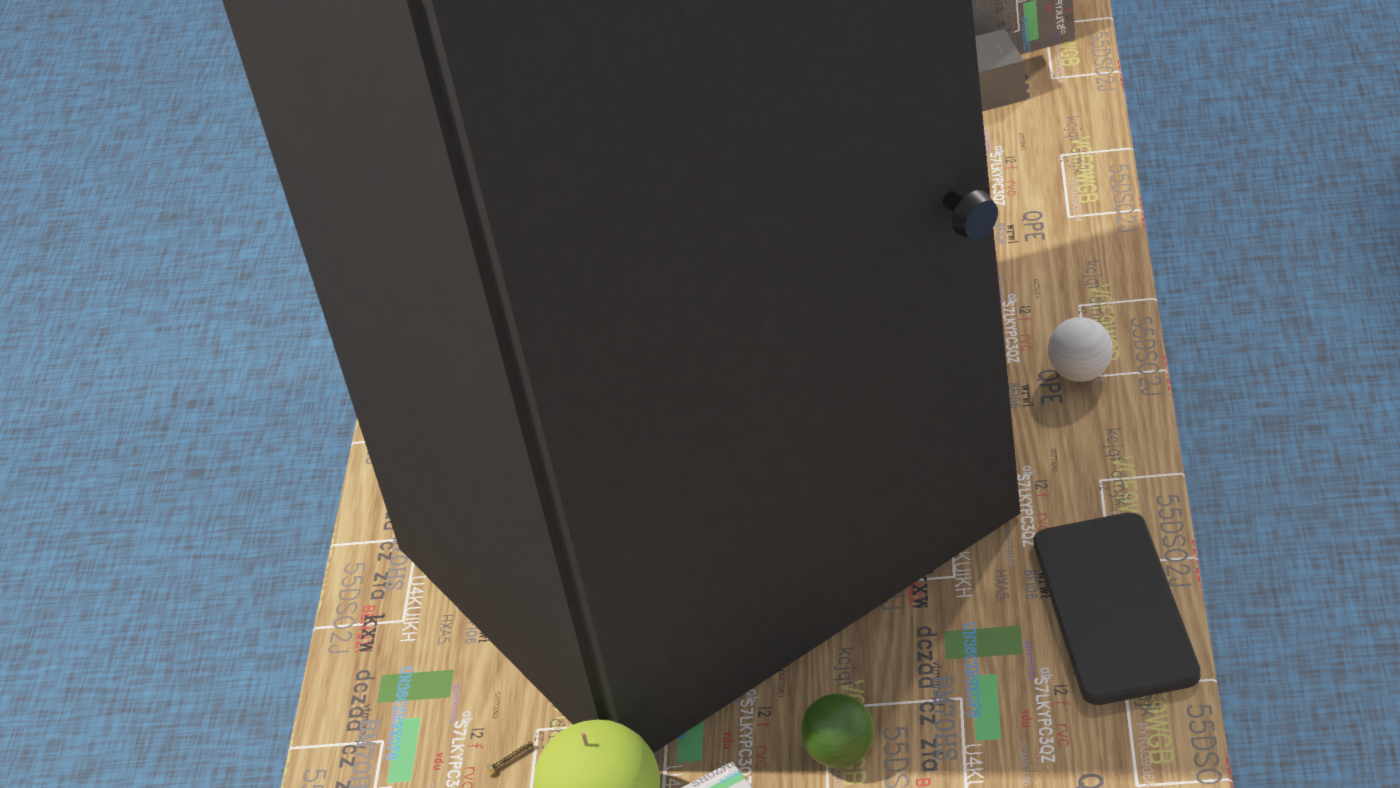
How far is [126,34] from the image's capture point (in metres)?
3.729

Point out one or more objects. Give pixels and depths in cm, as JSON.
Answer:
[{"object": "ball", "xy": [837, 730], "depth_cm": 144.7}]

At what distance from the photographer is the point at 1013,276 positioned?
70.35 inches

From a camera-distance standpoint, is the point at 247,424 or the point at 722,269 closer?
the point at 722,269

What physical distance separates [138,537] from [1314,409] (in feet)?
4.338

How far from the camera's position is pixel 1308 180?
3052mm

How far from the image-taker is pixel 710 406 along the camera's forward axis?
4.547ft

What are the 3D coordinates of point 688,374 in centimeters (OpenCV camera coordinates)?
(-0.6, -1.0, 136.4)

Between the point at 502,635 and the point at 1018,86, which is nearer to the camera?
the point at 502,635

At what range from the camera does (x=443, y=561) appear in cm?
159.4

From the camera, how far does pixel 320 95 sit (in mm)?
1332

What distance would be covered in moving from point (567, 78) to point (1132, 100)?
2116 millimetres

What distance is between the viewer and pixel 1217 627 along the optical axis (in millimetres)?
2539

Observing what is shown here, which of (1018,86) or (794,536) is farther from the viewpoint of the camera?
(1018,86)

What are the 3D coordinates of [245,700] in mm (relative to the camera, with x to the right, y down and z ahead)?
(-478, 323, 2668)

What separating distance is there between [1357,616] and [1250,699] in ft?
0.502

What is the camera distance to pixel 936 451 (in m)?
1.523

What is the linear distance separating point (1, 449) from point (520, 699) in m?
1.664
